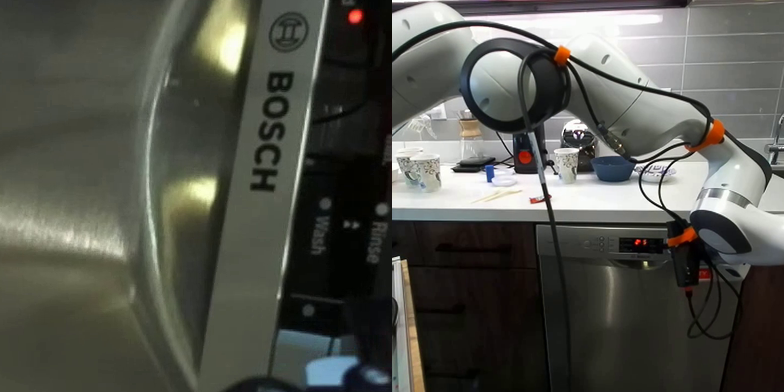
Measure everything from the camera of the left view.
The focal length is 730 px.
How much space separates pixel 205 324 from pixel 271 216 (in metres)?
0.038

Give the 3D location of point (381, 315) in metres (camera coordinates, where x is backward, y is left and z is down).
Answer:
(-0.151, -0.039, 0.025)

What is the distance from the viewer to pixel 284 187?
0.196m

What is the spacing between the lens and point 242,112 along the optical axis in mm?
224

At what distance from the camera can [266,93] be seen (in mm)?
205

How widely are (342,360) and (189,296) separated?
85 mm

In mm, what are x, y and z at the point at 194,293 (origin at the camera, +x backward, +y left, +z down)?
(-226, 0, 30)

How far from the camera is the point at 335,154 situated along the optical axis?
0.194m

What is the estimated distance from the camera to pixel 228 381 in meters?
0.193

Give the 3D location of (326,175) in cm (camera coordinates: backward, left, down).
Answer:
(-19.3, -3.5, -0.5)

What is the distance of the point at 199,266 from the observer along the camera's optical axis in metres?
0.231

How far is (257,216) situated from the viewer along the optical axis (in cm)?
19.8

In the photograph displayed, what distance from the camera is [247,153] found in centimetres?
20.3

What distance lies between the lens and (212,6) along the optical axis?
0.238m
